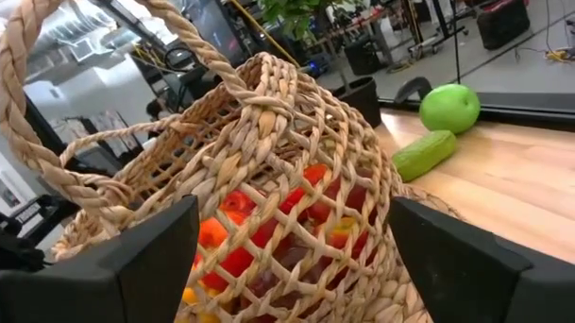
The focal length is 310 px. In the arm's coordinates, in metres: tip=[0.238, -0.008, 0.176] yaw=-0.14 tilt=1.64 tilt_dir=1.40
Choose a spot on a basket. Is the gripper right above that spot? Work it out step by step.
Basket: pixel (267, 127)
Spot straight below the gripper: below the image
Offset right in the image ≈ -0.005 m
Offset up in the image ≈ 0.080 m
Image right, in the arm's axes = (cos(yaw), sin(yaw)) = (cos(-0.14), sin(-0.14)) = (0.990, -0.140)
Image up, in the arm's axes = (-sin(yaw), cos(yaw)) = (0.140, 0.990)
Move = offset right · image right + offset up · image up = -0.005 · (0.990, -0.140) + 0.080 · (0.140, 0.990) = (0.006, 0.080) m
Target = tip + move = (0.238, -0.008) + (0.006, 0.080) = (0.244, 0.072) m
Length of the move = √(0.006² + 0.080²) = 0.080 m
Lined up (within 0.02 m)? 0.080 ≥ 0.02, so no
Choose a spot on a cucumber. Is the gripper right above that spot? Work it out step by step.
Cucumber: pixel (418, 157)
Spot straight below the gripper: below the image
Offset right in the image ≈ 0.142 m
Offset up in the image ≈ 0.319 m
Image right, in the arm's axes = (cos(yaw), sin(yaw)) = (cos(-0.14), sin(-0.14)) = (0.990, -0.140)
Image up, in the arm's axes = (-sin(yaw), cos(yaw)) = (0.140, 0.990)
Move = offset right · image right + offset up · image up = 0.142 · (0.990, -0.140) + 0.319 · (0.140, 0.990) = (0.185, 0.296) m
Target = tip + move = (0.238, -0.008) + (0.185, 0.296) = (0.423, 0.288) m
Length of the move = √(0.185² + 0.296²) = 0.349 m
Lined up (within 0.02 m)? 0.349 ≥ 0.02, so no
